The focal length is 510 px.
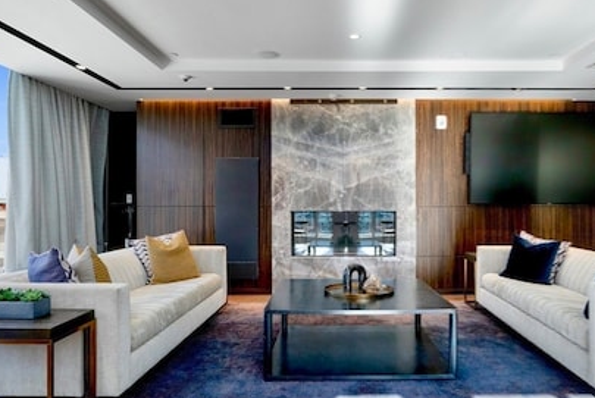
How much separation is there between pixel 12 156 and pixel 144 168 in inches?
59.6

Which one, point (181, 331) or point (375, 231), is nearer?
point (181, 331)

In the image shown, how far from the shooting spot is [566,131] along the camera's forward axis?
5954mm

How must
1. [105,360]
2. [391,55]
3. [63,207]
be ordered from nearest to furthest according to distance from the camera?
[105,360] → [391,55] → [63,207]

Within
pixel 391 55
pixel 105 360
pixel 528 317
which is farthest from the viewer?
pixel 391 55

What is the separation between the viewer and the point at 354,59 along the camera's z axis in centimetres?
486

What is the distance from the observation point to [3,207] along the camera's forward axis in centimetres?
537

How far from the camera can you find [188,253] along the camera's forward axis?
4746 mm

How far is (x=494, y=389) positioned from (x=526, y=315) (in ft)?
3.59

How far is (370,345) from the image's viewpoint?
371 cm

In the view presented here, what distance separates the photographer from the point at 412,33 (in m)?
4.08

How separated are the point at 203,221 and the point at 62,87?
6.84 feet

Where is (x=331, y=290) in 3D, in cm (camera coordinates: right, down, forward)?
(26, 68, 383)

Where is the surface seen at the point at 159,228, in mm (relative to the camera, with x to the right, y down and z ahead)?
(-1658, 361, 6366)

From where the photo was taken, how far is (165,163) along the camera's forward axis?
634 centimetres

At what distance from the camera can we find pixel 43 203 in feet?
17.9

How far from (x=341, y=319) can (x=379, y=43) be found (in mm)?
2445

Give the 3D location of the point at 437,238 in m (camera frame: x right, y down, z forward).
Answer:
(1.69, 0.48, 6.11)

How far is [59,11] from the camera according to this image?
3461 millimetres

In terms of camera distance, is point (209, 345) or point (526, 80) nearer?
point (209, 345)

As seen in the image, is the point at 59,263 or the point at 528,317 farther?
the point at 528,317

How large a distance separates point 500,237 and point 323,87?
110 inches

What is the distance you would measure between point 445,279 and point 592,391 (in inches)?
130
